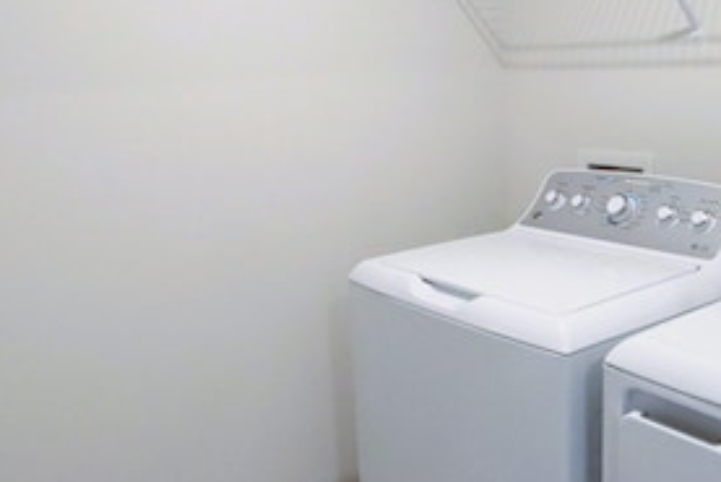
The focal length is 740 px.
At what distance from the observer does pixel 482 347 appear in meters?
1.36

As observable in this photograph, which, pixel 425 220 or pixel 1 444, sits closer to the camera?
pixel 1 444

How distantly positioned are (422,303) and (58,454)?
91 centimetres

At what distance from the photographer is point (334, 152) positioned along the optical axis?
2.01m

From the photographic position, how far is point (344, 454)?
2185 mm

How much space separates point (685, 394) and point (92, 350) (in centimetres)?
129

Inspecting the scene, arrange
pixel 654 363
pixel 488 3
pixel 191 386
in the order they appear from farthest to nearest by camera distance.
pixel 488 3, pixel 191 386, pixel 654 363

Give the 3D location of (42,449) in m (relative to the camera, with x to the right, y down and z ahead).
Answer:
(-0.69, 0.46, 1.73)

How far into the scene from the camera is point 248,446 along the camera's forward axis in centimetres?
201

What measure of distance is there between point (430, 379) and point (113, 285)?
0.76 meters

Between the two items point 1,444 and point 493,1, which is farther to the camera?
point 493,1

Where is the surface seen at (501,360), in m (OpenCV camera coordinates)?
(0.26, 0.21, 1.32)

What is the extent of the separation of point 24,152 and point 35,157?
0.07 feet

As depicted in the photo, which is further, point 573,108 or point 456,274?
point 573,108

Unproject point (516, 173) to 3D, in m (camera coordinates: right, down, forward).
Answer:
(0.52, -0.22, 2.36)

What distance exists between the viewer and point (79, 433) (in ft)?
5.79

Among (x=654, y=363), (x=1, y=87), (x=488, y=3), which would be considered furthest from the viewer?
(x=488, y=3)

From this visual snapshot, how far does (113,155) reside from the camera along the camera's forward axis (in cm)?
170

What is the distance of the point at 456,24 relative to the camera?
2207 mm

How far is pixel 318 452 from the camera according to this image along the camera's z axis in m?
2.14

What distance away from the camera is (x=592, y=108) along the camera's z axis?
6.76 ft

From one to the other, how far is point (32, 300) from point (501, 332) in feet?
3.32

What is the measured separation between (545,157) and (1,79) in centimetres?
147
